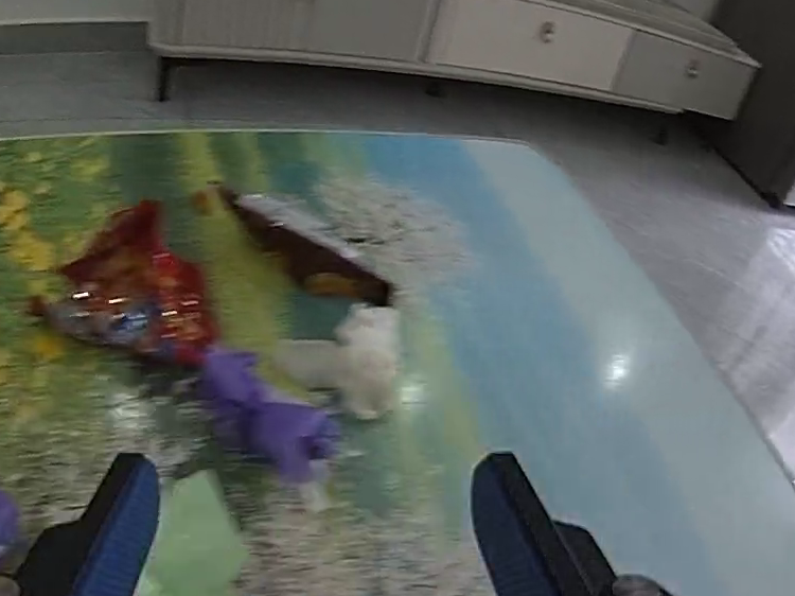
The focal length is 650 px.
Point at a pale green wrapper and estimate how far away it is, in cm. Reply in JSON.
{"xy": [189, 586], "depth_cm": 19.4}
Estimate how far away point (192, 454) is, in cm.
26.5
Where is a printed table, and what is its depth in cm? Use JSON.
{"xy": [590, 342], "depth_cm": 36.0}
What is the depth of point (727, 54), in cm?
163.3
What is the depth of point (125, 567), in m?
0.092
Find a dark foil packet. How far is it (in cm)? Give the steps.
Pixel: (316, 253)
Opposite edges: (228, 187), (375, 305)
Size in the image = √((375 - 228)² + (305 - 187)²) = 189 px
Real size ≈ 10.2 cm
Distance = focal length · real size / size in the image = 650 · 10.2 / 189 = 35.1 cm
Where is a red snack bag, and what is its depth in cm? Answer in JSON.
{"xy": [141, 296], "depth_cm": 28.6}
